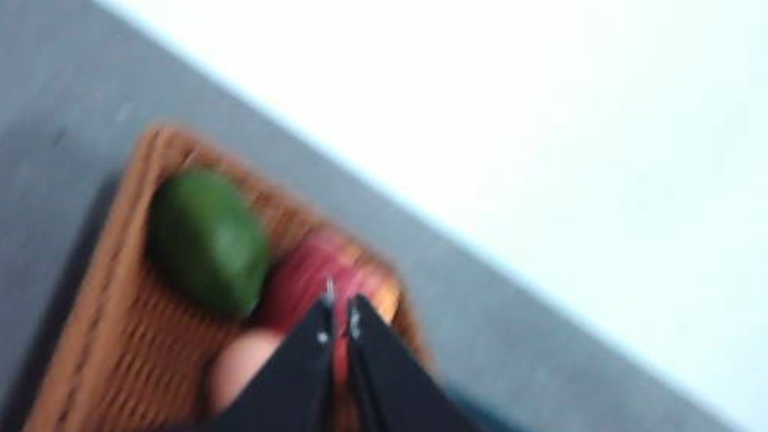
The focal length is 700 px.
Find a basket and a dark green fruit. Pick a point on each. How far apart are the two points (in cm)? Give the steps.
Basket: pixel (135, 350), depth ≈ 32.4 cm
Dark green fruit: pixel (208, 241), depth ≈ 36.0 cm
Difference in the image plane ≈ 5.2 cm
Depth difference = 36.0 − 32.4 = 3.6 cm
Straight-line distance = √(difference in the image plane² + depth difference²) = √(5.2² + 3.6²) = 6.3 cm
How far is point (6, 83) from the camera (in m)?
0.453
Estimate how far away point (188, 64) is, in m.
0.704
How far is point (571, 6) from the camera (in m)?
0.743
